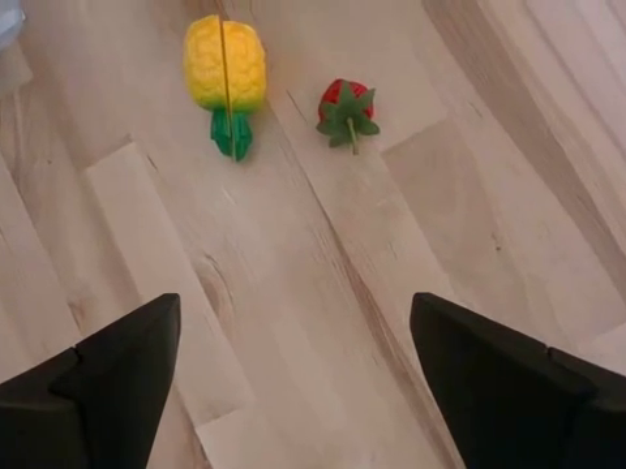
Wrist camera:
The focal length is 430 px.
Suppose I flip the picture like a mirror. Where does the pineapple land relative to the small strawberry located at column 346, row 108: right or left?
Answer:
right
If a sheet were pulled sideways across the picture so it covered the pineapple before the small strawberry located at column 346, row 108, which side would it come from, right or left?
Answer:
left
